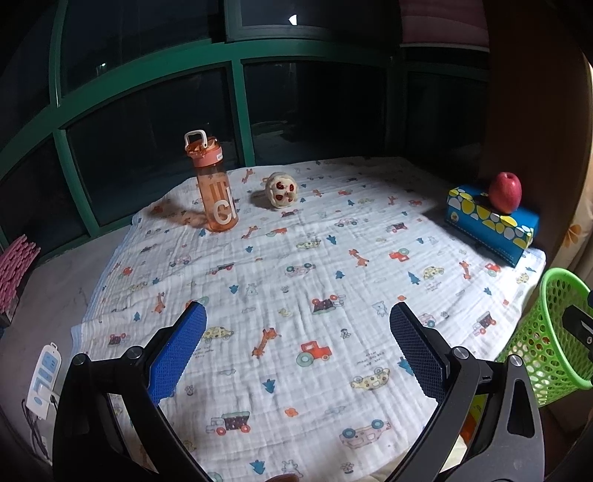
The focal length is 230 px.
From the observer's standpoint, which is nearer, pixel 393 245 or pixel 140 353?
pixel 140 353

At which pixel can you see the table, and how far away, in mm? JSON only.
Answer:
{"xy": [259, 260], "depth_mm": 421}

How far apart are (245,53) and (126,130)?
419 mm

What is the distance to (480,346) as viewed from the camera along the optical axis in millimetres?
218

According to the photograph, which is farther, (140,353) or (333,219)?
(333,219)

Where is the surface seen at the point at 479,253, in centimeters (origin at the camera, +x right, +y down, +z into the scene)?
(38.4, 2.8, 37.1)

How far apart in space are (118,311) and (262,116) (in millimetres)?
652

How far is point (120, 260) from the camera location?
450 millimetres

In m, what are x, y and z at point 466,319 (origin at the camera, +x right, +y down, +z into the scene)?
(0.254, 0.120, 0.261)

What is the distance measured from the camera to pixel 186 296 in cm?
35.7

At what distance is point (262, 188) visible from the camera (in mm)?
686

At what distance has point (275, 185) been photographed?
539 mm

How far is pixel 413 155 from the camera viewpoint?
0.834 m

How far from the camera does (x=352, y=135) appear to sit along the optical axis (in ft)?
2.578

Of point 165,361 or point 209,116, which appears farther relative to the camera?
point 209,116

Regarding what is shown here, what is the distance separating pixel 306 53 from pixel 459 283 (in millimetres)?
732

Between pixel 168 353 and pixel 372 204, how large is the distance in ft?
1.846

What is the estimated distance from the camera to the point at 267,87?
58.5cm
